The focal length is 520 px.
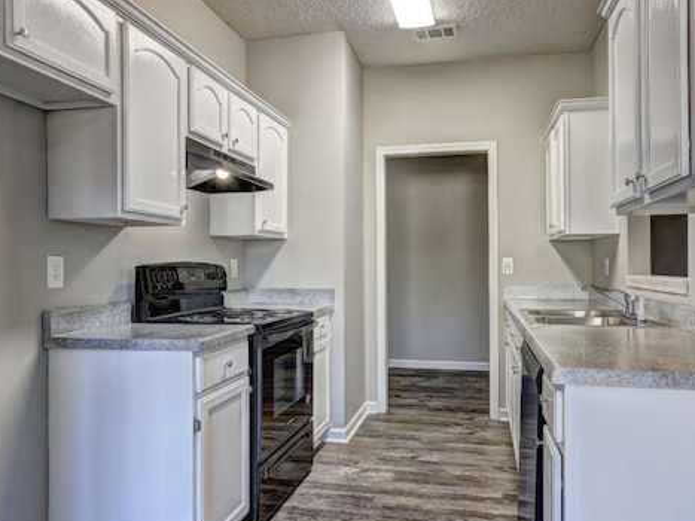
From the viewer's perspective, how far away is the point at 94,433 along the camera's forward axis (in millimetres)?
1917

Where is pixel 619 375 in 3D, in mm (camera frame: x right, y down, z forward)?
(652, 276, 1218)

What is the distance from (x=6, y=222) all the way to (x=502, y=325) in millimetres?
3116

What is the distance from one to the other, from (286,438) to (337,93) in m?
2.25

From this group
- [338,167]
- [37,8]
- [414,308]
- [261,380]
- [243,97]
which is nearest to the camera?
[37,8]

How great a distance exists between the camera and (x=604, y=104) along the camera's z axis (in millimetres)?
2946

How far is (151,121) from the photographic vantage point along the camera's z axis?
210 centimetres

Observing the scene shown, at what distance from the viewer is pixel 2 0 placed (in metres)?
1.45

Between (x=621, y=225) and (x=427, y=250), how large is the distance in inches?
119

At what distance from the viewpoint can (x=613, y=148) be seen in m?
1.98

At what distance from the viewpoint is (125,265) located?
239 cm

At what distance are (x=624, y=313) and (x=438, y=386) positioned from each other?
8.28 ft

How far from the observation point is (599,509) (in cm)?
123

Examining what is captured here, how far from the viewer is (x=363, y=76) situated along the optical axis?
13.7 feet

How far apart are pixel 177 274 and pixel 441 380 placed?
10.9 ft

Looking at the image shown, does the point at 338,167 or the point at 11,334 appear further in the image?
the point at 338,167

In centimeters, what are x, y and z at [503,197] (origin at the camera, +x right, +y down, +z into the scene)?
(118, -48, 389)

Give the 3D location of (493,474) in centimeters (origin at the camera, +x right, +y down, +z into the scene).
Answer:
(82, 119, 287)

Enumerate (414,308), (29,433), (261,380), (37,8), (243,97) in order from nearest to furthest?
(37,8) < (29,433) < (261,380) < (243,97) < (414,308)

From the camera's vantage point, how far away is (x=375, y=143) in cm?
416

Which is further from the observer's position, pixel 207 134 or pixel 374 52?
pixel 374 52

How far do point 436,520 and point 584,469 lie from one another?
134 cm

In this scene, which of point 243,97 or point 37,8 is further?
point 243,97
